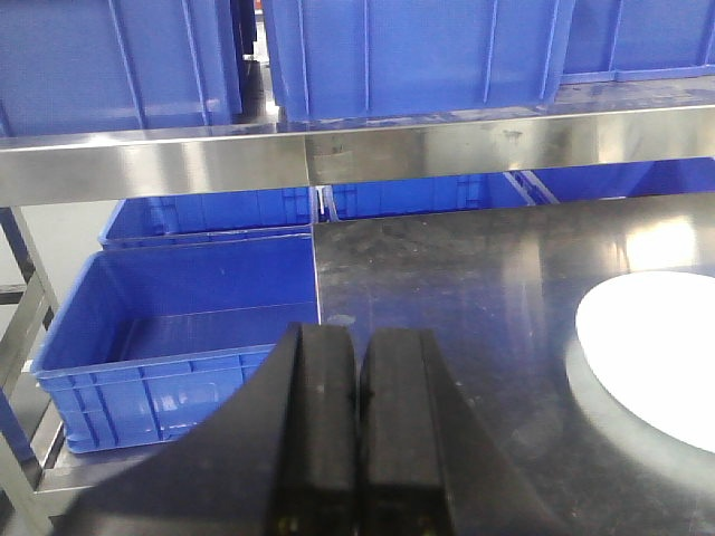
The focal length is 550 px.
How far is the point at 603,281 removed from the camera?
0.489 meters

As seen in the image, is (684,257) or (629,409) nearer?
(629,409)

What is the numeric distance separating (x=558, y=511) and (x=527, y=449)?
0.041 m

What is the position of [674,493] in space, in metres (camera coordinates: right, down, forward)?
(0.186, 0.141, 0.312)

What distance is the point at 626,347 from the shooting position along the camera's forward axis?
416mm

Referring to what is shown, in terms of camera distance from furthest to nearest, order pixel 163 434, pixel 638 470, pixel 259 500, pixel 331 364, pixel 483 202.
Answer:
pixel 483 202 → pixel 163 434 → pixel 638 470 → pixel 331 364 → pixel 259 500

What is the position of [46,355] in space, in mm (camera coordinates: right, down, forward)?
(-438, 164, 813)

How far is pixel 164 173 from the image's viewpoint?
21.66 inches

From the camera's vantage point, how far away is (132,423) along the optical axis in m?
0.844

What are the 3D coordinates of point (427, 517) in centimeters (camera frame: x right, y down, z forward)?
(1.1, 3.5, 7.1)

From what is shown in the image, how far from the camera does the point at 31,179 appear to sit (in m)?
0.542

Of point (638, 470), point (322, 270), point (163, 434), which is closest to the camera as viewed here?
point (638, 470)

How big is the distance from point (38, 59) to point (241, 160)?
0.704ft

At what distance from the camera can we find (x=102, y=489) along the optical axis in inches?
2.43

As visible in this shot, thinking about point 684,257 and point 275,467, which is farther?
point 684,257

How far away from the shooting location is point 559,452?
33.8 cm

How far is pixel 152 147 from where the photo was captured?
53.7 cm

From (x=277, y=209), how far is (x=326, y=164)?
872 millimetres

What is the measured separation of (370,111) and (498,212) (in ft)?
0.586

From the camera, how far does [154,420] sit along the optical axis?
2.782 ft

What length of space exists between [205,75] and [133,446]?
0.611m

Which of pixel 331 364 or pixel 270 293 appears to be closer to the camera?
pixel 331 364

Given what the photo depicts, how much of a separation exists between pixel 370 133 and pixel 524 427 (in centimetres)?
31.1
